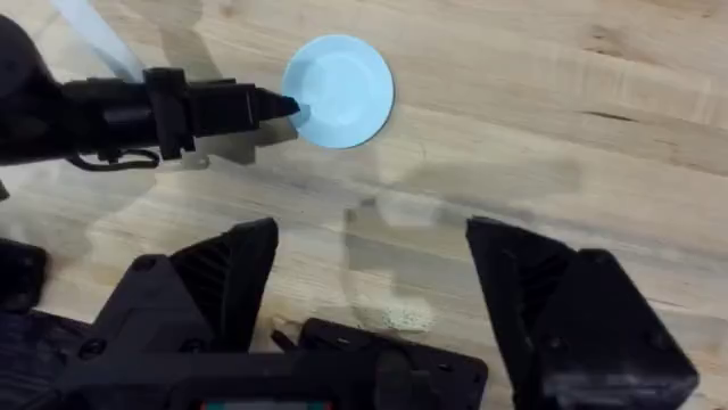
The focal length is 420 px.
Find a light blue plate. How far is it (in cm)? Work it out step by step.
Position in the image: (337, 78)
Edges: (282, 91), (394, 91)
Apparent span = 394 − 282 = 112 px
True span ≈ 11.5 cm
Distance from the camera = focal length × true span ÷ apparent span = 420 × 11.5 ÷ 112 = 43.1 cm
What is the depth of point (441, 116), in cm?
42.8
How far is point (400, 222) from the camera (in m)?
0.437
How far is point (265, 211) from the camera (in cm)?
44.5
